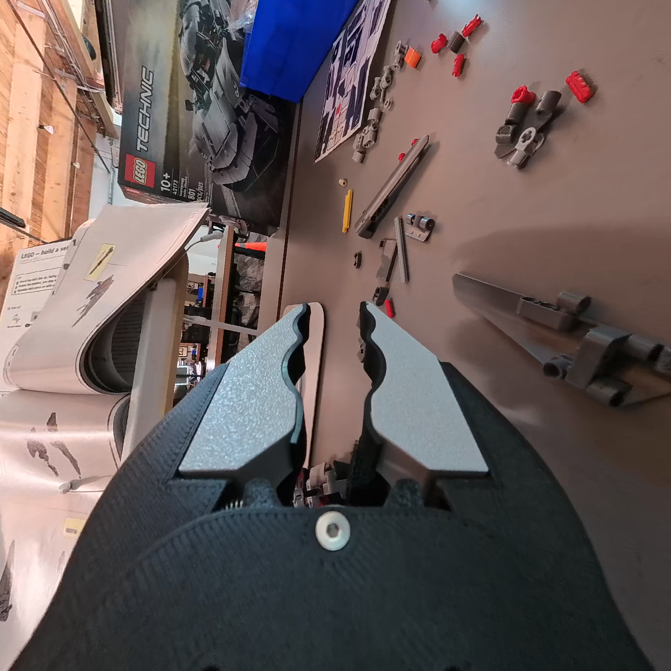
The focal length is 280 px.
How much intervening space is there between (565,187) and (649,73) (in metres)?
0.039

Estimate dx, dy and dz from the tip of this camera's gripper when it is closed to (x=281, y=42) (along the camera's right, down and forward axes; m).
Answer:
(-0.074, -0.386, 0.235)

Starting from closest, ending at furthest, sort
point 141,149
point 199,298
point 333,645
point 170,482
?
1. point 333,645
2. point 170,482
3. point 141,149
4. point 199,298

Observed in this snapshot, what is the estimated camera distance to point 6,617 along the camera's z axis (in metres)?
0.270

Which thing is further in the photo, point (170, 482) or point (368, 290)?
point (368, 290)

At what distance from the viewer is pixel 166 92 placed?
444 millimetres

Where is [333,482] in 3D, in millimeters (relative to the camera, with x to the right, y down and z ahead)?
(-2, 115, 220)

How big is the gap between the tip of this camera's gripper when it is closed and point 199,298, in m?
5.168

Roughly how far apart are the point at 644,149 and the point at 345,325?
0.712 feet

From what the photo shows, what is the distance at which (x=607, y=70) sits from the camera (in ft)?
0.369

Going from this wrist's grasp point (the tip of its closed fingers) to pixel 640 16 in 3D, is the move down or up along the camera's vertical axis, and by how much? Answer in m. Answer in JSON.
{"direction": "up", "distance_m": 0.104}

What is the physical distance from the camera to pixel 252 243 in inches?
104.46

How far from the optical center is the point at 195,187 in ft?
1.593

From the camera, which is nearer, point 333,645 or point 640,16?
point 333,645

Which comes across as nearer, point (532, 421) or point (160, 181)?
point (532, 421)

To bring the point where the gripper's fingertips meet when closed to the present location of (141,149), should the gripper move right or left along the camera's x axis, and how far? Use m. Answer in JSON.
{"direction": "left", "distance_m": 0.306}

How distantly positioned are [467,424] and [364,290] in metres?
0.196

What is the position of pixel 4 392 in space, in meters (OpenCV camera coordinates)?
(-0.417, 0.071, 0.354)

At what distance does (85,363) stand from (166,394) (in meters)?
0.071

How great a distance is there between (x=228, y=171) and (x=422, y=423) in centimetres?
57.5

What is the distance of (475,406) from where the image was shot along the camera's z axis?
0.256 ft

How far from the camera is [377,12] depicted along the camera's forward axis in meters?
0.270

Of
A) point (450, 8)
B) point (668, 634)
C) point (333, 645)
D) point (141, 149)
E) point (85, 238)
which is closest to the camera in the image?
point (333, 645)

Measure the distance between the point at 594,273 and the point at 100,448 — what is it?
1.257 feet

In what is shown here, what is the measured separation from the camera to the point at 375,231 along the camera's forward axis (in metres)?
0.251

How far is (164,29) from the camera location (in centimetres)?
42.9

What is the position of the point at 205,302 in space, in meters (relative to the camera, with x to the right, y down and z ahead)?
(-1.630, -0.410, 3.535)
